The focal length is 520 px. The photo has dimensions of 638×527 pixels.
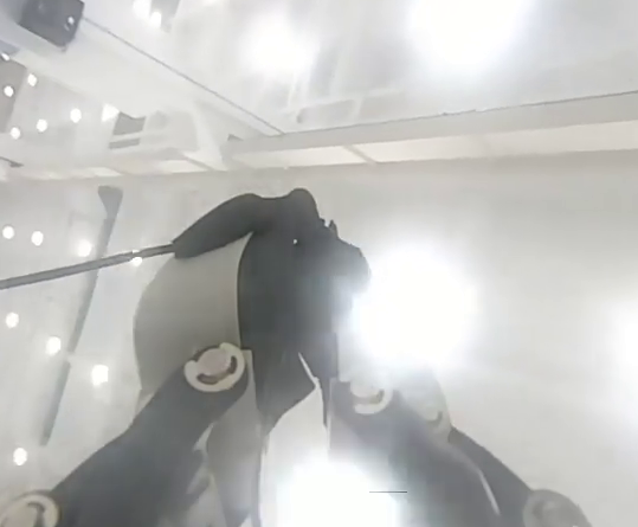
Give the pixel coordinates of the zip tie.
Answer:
(47, 277)

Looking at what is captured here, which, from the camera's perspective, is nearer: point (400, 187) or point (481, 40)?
point (481, 40)

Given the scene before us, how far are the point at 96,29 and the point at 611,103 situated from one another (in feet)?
15.667

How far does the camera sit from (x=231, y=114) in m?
6.338

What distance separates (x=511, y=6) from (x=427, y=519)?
192.49 inches

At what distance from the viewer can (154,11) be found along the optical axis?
6078mm

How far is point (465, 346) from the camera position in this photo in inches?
166.27

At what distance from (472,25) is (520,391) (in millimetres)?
2966

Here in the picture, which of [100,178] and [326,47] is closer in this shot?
[326,47]

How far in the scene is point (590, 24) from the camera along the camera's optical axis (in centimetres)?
387.2

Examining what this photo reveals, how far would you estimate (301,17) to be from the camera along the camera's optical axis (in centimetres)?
571.1

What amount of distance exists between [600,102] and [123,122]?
5177 millimetres

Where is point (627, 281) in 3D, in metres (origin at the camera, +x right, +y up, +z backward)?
(2.105, -0.115, -3.685)

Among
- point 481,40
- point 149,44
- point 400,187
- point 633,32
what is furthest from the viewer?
point 149,44

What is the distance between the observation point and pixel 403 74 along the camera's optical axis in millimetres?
4761

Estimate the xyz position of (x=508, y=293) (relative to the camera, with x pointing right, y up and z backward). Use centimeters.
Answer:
(145.4, -22.2, -412.6)

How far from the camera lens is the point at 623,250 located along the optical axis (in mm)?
3741

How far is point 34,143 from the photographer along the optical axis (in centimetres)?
669.4
